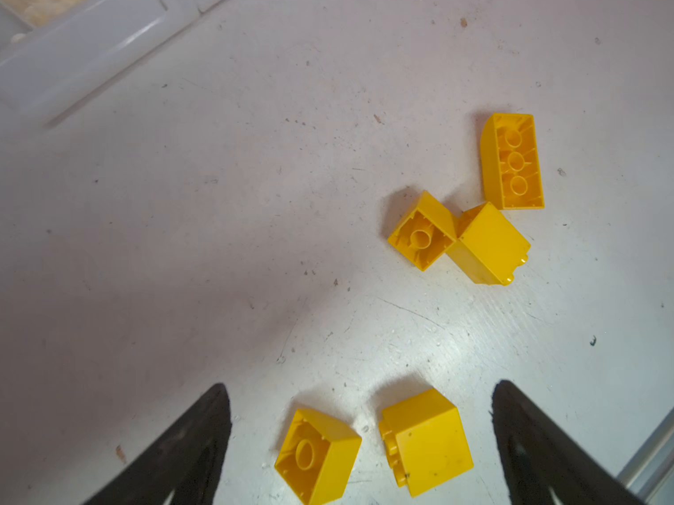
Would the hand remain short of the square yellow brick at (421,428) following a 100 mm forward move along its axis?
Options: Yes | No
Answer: No
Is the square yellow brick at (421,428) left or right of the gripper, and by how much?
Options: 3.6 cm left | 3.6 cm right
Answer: 3.6 cm right
